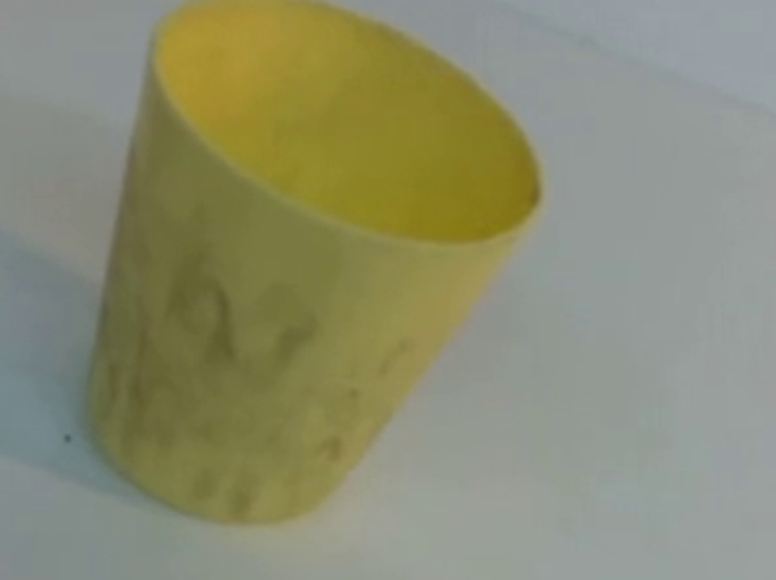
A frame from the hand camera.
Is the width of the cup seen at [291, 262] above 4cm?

yes

